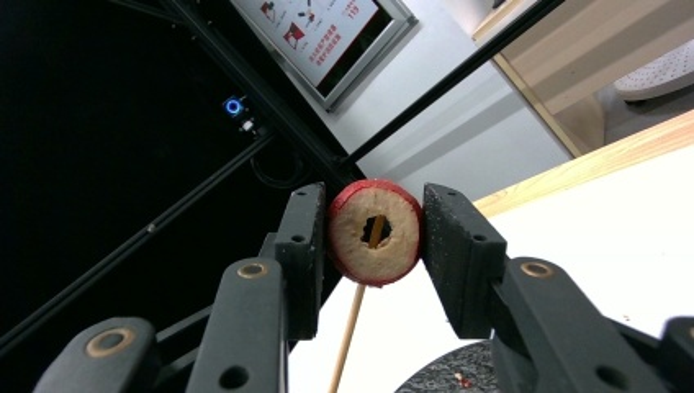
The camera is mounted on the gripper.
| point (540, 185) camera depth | 0.43 m |
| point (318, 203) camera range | 0.10 m |
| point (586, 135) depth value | 1.47 m |
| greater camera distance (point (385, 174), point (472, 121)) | point (385, 174) |
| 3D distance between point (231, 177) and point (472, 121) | 1.06 m |
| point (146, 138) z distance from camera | 1.36 m |
